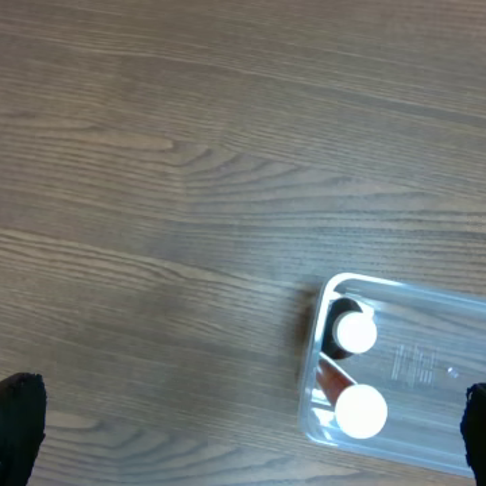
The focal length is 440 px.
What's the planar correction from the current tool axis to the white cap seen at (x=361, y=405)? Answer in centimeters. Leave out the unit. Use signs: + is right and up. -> (+7.1, -15.0)
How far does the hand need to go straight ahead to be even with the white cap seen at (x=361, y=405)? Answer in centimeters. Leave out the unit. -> 14.1
